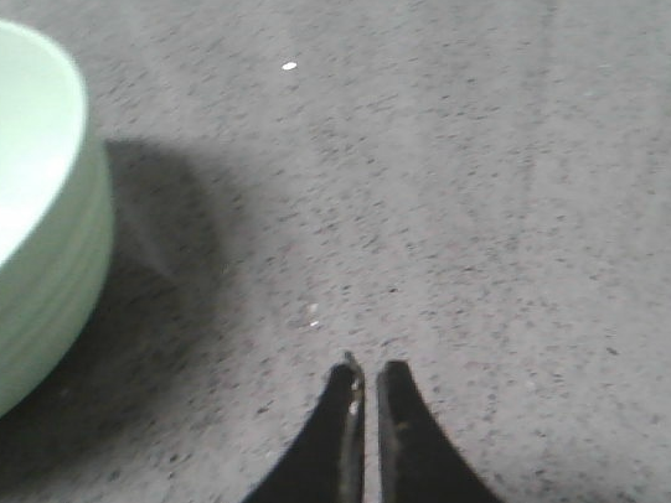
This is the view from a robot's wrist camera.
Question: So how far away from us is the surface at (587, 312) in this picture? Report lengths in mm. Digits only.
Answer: 242

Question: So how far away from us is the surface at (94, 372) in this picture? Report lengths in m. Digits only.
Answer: 0.255

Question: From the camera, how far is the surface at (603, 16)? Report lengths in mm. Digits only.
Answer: 369

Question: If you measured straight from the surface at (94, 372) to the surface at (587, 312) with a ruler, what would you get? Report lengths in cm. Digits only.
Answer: 20.2

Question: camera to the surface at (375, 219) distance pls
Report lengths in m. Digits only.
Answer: 0.289

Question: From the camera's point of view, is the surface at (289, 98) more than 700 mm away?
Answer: No.

